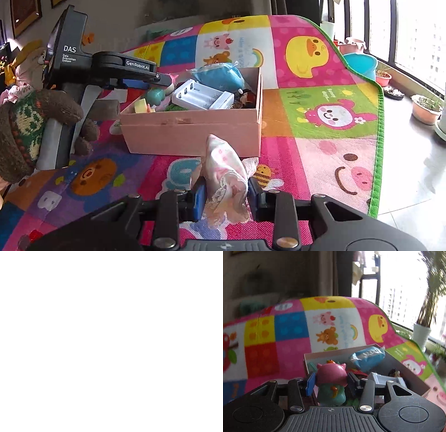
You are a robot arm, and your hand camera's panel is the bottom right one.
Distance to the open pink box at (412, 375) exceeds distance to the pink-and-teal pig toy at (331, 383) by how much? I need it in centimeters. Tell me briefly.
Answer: Something like 6.7 cm.
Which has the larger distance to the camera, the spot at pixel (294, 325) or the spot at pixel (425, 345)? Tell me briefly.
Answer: I'd go with the spot at pixel (425, 345).
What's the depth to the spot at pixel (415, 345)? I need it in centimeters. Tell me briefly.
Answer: 43.6 cm or so.
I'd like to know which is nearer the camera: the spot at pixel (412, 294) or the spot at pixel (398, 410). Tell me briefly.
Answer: The spot at pixel (398, 410) sits closer.
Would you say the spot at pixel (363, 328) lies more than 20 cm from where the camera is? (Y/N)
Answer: Y
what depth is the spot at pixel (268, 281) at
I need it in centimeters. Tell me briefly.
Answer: Approximately 82.8 cm.
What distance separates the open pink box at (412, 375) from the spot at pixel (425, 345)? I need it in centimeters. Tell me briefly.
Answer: Roughly 171.1 cm in a straight line.
